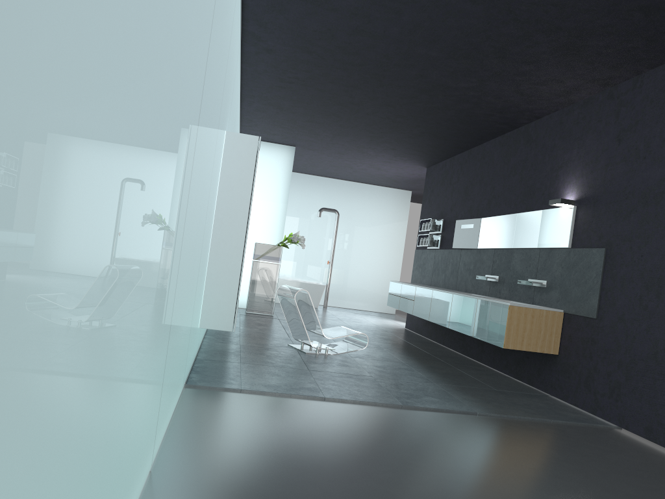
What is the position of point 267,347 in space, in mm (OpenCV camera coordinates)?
(-904, 1179, 7972)

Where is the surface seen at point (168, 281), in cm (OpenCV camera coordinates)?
(-81, 9, 283)

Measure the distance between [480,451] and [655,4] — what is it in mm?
3963

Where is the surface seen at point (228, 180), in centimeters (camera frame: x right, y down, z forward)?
(-116, -90, 642)

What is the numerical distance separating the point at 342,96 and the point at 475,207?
332cm

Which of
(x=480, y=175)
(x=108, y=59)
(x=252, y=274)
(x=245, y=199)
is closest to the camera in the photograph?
(x=108, y=59)

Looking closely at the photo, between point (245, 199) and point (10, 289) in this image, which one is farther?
point (245, 199)

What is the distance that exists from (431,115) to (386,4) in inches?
147

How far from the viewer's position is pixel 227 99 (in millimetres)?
5914

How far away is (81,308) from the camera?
1250 mm

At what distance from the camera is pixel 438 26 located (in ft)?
19.1

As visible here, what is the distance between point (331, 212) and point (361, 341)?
8.99 meters

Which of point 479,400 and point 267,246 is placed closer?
point 479,400

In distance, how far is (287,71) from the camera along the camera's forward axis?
785 centimetres

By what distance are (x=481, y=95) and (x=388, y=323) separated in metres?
7.49

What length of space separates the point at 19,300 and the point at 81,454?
72 cm

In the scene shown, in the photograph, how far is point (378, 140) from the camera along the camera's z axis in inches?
443

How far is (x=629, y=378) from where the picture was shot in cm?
586

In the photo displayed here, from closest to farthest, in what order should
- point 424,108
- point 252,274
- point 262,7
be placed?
1. point 262,7
2. point 424,108
3. point 252,274

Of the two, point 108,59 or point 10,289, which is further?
point 108,59

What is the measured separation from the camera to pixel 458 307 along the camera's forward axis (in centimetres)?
859

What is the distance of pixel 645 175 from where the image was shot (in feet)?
19.8

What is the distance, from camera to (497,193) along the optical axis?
9513mm
